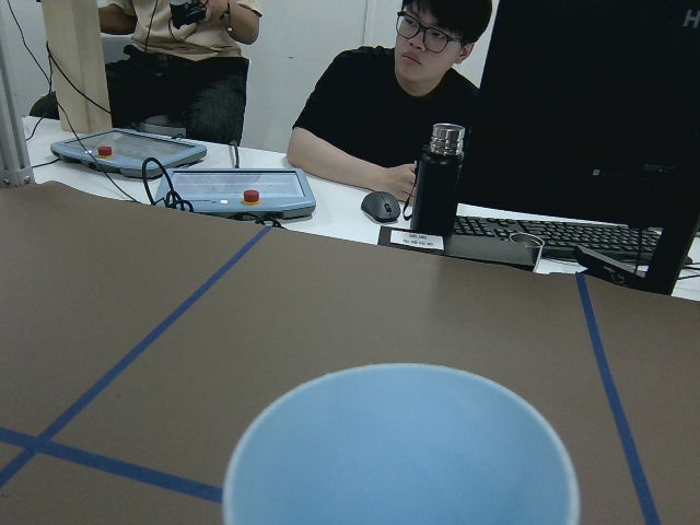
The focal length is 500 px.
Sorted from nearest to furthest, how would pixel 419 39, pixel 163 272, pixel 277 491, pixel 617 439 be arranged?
pixel 277 491
pixel 617 439
pixel 163 272
pixel 419 39

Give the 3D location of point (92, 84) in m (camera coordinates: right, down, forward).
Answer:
(-0.669, -0.456, 1.305)

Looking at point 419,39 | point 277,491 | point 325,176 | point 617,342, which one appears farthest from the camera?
point 325,176

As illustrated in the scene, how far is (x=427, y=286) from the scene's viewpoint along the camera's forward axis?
56.5 cm

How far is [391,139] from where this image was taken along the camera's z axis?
1174 mm

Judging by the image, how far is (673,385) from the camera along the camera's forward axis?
0.44 meters

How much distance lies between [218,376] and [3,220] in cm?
42.2

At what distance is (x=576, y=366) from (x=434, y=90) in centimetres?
84.8

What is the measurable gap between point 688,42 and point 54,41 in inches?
52.47

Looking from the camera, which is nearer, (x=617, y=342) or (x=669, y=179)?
(x=617, y=342)

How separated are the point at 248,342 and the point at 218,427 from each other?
0.10 meters

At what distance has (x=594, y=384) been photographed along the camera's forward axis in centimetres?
43.6

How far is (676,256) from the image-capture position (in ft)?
2.11

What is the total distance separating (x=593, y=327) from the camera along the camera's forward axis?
0.52 m

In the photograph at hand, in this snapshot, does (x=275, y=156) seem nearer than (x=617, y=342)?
No

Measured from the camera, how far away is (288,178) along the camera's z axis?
1077 millimetres

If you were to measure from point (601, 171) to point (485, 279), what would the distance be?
238 mm

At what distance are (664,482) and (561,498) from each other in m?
0.25

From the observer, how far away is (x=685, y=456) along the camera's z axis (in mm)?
370

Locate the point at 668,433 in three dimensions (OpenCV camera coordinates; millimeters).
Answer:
(247, 134, 390)

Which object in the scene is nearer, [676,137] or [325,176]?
[676,137]

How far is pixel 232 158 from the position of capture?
1.21 metres

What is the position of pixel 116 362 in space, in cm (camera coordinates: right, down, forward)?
(-19.2, 8.4, 41.4)
